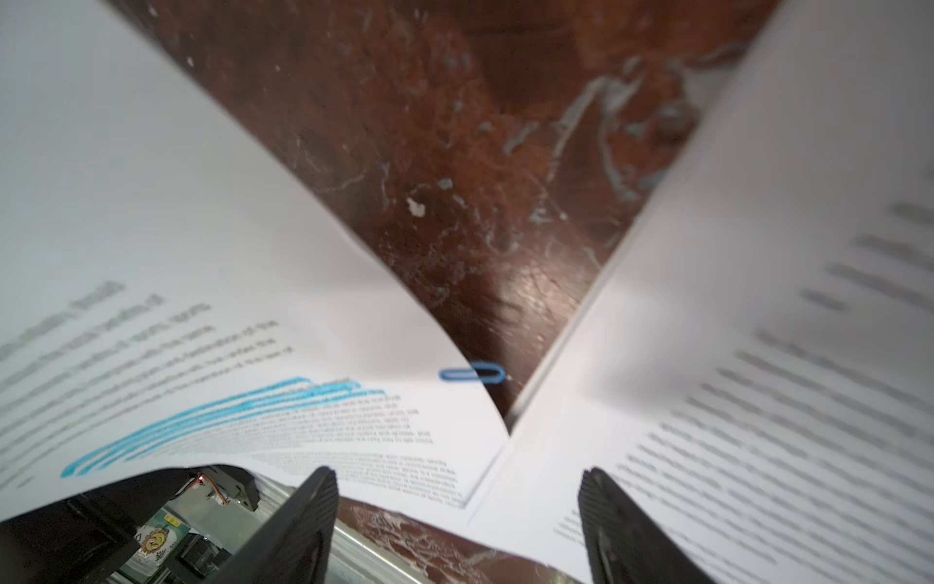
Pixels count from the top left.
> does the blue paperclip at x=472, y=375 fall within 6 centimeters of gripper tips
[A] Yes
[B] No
A
